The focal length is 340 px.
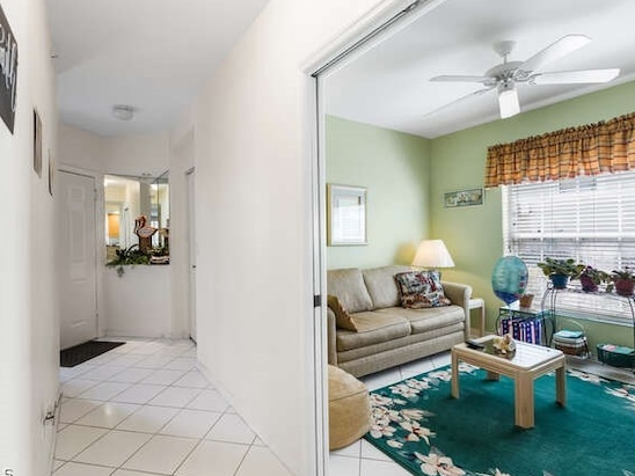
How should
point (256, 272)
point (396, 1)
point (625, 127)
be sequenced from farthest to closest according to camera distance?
1. point (625, 127)
2. point (256, 272)
3. point (396, 1)

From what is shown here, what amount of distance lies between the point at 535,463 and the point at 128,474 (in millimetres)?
2179

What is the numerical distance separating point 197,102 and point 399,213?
9.17 feet

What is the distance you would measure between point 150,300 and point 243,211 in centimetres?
279

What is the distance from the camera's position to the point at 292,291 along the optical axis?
1737mm

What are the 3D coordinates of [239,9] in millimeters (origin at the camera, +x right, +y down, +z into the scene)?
(-466, -1350, 1983)

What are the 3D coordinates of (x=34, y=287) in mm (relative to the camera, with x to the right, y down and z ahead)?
(-1048, 184, 1209)

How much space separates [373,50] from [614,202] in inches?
104

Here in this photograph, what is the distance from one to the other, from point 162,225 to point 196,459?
3.18 m

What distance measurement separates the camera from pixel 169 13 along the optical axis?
1.99 meters

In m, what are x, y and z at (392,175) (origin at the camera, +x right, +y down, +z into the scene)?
(0.97, -0.82, 4.52)

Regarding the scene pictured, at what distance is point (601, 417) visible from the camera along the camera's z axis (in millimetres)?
2389

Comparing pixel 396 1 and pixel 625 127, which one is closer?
pixel 396 1

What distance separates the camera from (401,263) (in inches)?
182

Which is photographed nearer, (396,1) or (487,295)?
(396,1)

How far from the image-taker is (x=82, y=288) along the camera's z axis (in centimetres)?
397

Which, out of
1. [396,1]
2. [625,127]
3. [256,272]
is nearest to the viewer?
[396,1]

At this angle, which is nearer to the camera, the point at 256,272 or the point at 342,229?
the point at 256,272

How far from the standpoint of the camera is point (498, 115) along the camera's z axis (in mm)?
4030

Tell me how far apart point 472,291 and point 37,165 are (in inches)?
172

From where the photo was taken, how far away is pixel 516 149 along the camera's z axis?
3.89 meters

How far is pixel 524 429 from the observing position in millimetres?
2237

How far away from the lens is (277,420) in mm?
1893
